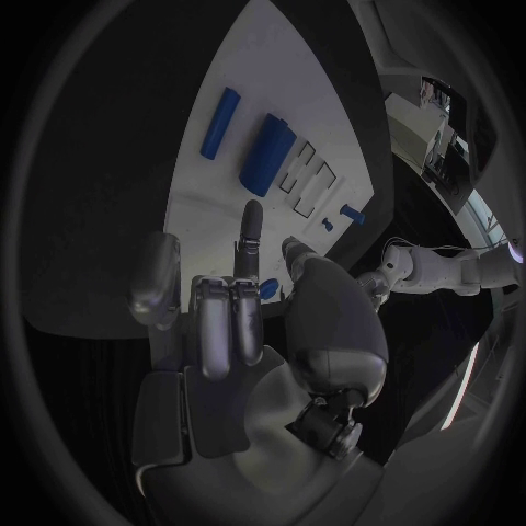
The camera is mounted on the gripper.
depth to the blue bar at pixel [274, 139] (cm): 10.9
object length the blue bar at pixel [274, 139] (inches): 2.3
